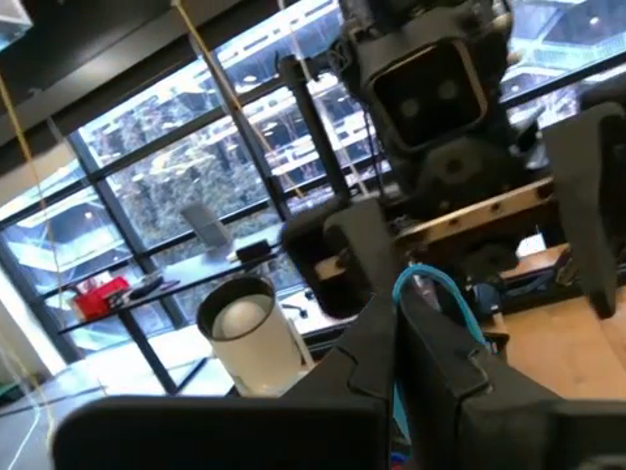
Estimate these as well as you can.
Prompt: Tell me the distance between the camera and the spot at (x=527, y=370). I need it in centimetres. Just the number.
Response: 45.0

Prompt: Looking at this photo, what's the depth of the spot at (x=348, y=183)? I need it in centimetres. Just the number.
Response: 119.6

Prompt: What is the depth value of the spot at (x=377, y=54)? I need it in centimetres. Just the number.
Response: 19.8

Prompt: depth from camera for the spot at (x=434, y=187)
I need it in centimetres. Just the number.
Response: 19.7

